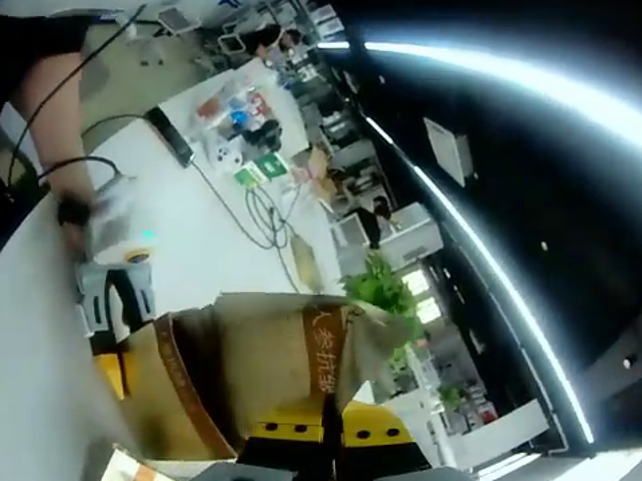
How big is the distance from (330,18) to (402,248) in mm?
4947

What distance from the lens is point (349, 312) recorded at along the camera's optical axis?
0.105 metres

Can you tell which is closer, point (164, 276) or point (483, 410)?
point (164, 276)

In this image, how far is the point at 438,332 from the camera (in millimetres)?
5587

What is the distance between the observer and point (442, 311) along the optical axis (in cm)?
572.3

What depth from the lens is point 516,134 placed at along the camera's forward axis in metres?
2.351

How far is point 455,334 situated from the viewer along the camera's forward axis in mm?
5462

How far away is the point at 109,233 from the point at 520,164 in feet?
11.294

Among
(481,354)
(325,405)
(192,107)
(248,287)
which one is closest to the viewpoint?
(325,405)

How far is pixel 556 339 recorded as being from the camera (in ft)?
9.201

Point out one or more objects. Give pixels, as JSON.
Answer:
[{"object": "box", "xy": [252, 362]}]

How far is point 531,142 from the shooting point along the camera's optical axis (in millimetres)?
2176

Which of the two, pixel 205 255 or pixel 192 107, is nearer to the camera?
pixel 205 255

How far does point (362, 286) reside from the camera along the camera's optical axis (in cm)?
84.0

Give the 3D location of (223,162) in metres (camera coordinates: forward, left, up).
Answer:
(0.709, 0.261, 0.209)

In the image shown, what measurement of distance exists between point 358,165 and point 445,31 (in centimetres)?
417.1

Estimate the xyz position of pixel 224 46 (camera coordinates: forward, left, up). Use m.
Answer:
(2.956, 1.312, 2.571)

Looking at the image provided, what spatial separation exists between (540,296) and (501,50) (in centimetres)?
315.4
